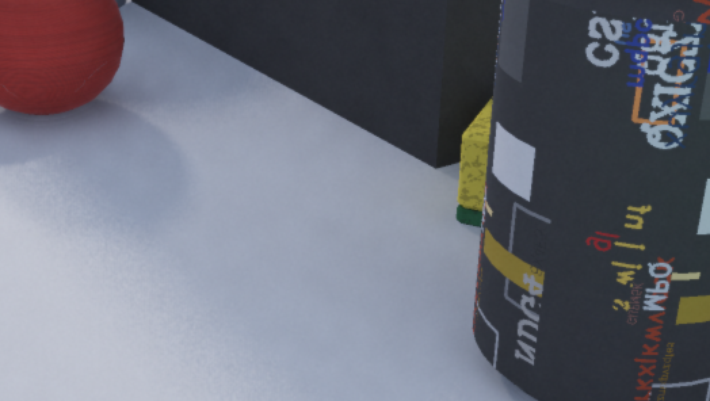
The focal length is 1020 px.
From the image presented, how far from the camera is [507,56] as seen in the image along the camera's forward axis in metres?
0.251

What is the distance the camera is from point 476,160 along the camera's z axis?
1.169ft

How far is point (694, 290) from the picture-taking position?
0.808 ft

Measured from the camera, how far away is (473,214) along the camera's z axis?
365 mm

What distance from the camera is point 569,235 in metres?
0.247

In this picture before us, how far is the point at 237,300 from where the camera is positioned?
0.318 metres

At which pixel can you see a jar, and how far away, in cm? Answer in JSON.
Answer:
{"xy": [645, 138], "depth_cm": 23.0}

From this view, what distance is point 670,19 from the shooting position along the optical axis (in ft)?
0.715

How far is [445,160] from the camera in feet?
1.357
